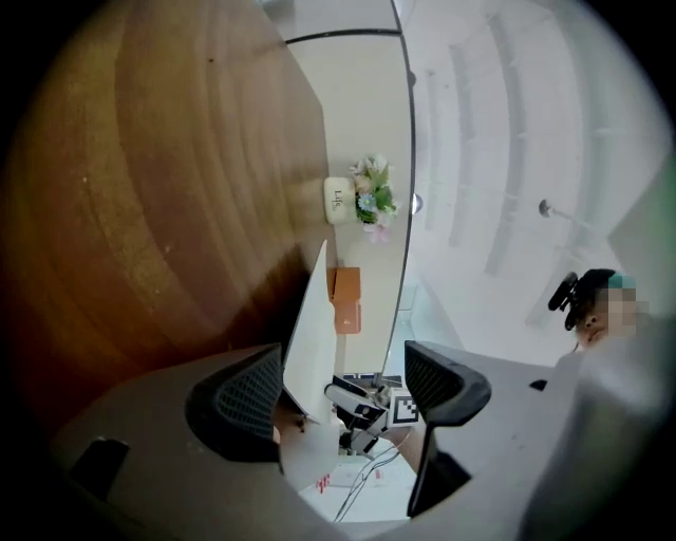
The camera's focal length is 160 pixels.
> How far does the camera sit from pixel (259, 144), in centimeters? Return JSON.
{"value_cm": 10.6}
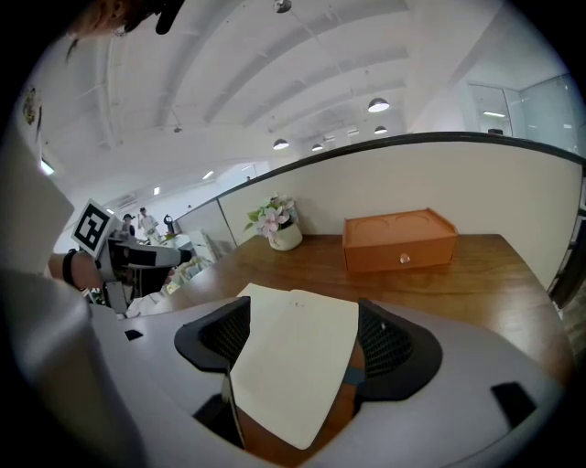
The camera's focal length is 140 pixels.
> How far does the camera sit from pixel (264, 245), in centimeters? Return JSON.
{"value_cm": 56.1}
